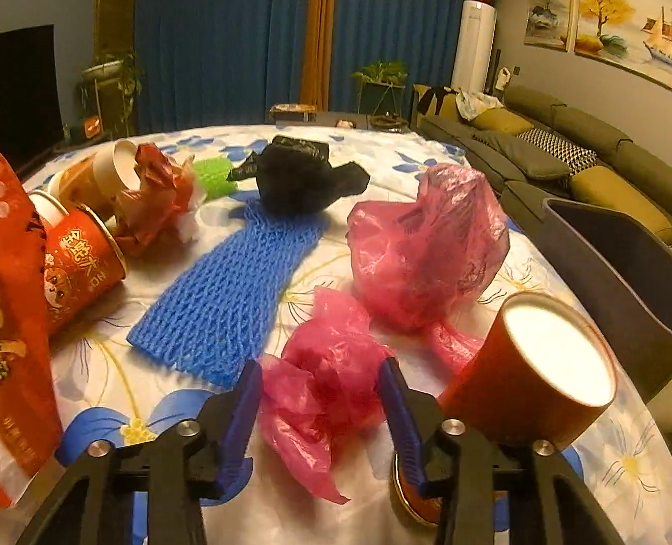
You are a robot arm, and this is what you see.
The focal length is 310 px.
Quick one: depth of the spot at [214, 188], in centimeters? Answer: Maybe 27.7 centimeters.
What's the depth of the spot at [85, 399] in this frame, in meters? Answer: It's 0.117 meters away.
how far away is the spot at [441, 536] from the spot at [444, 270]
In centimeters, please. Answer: Straight line: 13.3 centimeters.
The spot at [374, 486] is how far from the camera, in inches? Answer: Looks like 4.4 inches.
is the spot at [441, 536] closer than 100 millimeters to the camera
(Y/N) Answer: Y.
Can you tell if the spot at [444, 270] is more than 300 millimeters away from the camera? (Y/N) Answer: N.
